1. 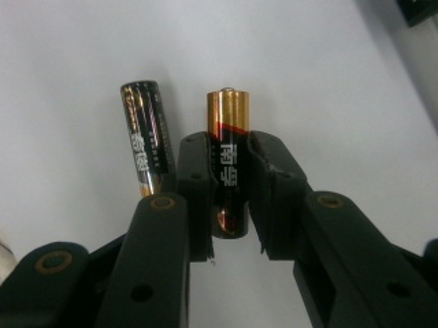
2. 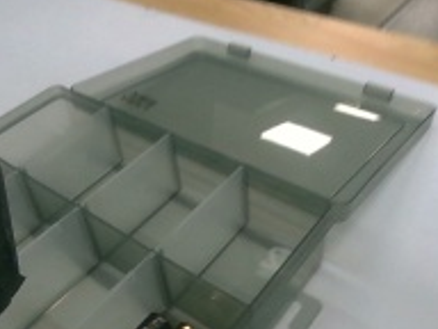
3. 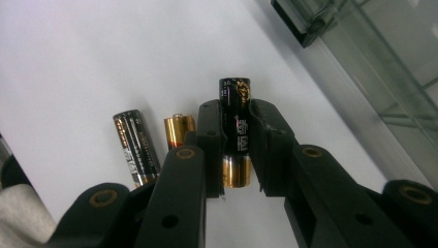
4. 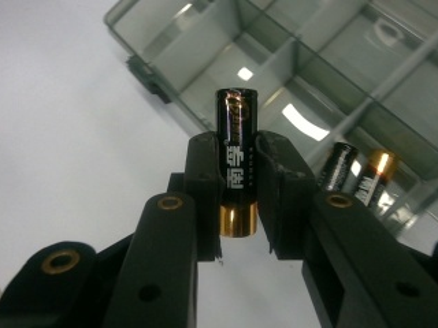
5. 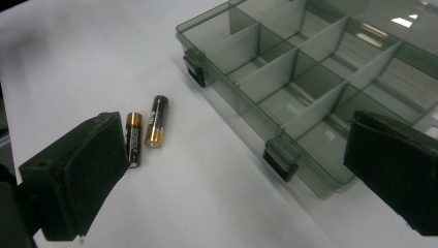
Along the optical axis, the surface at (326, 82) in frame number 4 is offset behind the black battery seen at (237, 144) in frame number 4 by 64 mm.
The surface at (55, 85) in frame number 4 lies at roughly 231 mm from the camera.
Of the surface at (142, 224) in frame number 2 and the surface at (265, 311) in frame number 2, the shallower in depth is the surface at (265, 311) in frame number 2.
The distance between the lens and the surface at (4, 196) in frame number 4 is 224 mm.
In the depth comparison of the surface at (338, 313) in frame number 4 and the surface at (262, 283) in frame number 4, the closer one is the surface at (338, 313) in frame number 4.
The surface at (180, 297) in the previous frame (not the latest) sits 47 mm from the camera.
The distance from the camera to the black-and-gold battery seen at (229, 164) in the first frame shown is 92 mm.
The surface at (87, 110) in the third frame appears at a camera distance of 133 mm.
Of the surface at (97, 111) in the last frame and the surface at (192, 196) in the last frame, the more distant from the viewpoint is the surface at (97, 111) in the last frame.
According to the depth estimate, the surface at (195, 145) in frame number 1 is 91 mm from the camera.
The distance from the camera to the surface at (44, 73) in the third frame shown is 138 mm.
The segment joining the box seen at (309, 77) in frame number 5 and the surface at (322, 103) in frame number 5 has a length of 40 mm.
